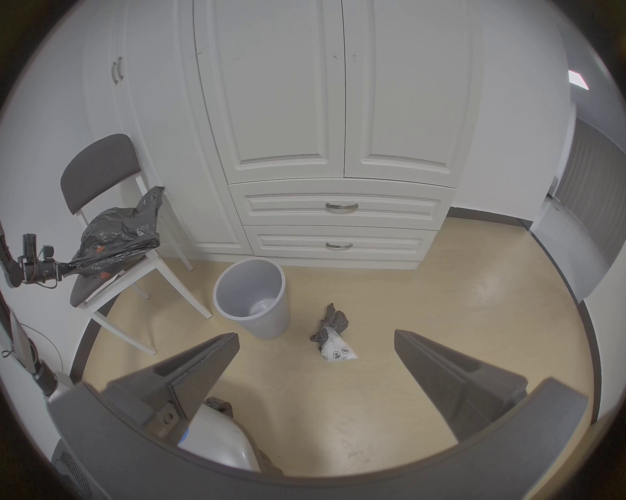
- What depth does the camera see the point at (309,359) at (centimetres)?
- 52.5 centimetres
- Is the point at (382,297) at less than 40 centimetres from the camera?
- No
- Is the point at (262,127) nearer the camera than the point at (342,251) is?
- Yes
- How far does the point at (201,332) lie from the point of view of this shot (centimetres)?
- 59.3 centimetres
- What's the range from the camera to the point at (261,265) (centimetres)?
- 56.9 centimetres
